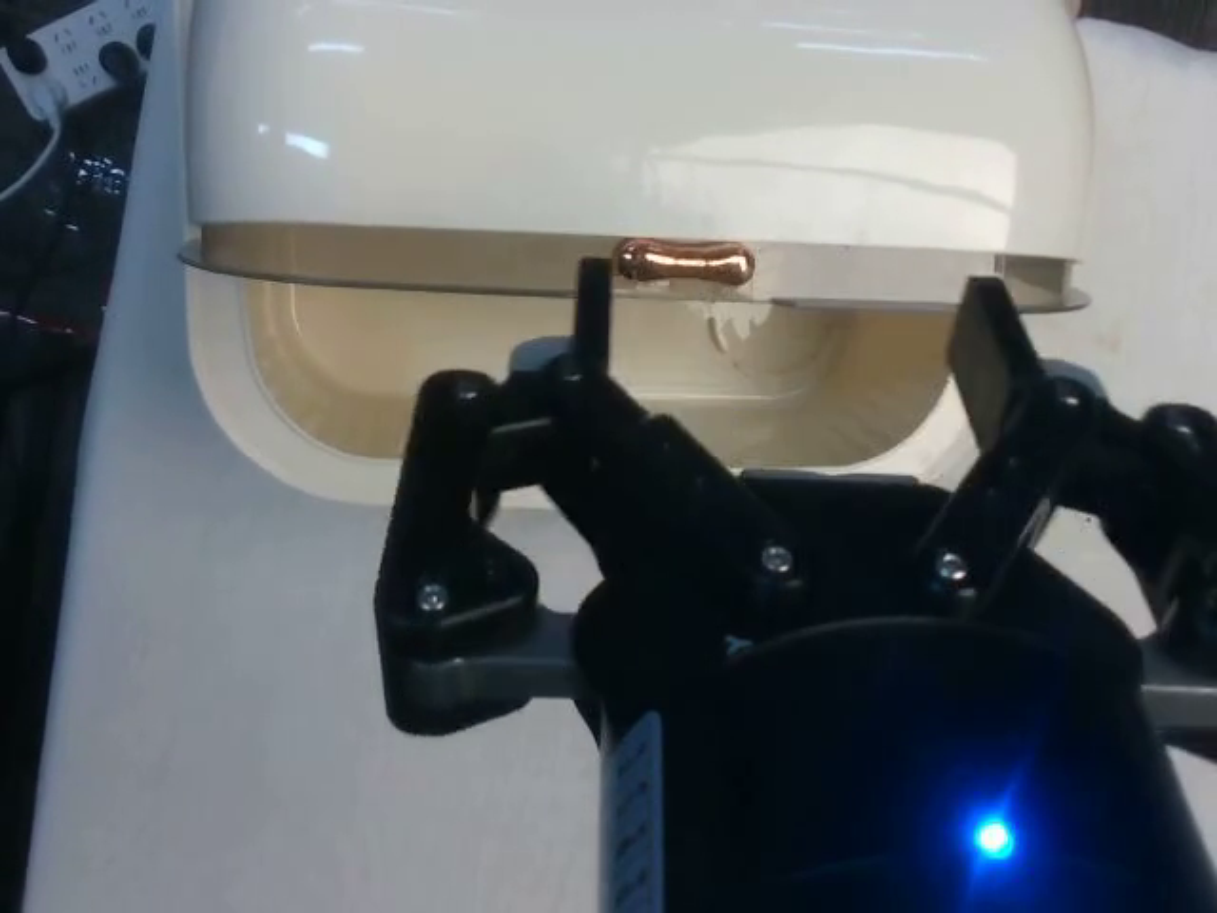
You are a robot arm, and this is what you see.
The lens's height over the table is 63 cm.
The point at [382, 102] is 26 cm above the table.
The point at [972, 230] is 26 cm above the table.
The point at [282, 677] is 0 cm above the table.
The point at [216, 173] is 26 cm above the table.
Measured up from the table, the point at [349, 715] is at 0 cm.
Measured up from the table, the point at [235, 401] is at 15 cm.
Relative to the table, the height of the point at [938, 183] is 26 cm.
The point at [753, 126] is 26 cm above the table.
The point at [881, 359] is 5 cm above the table.
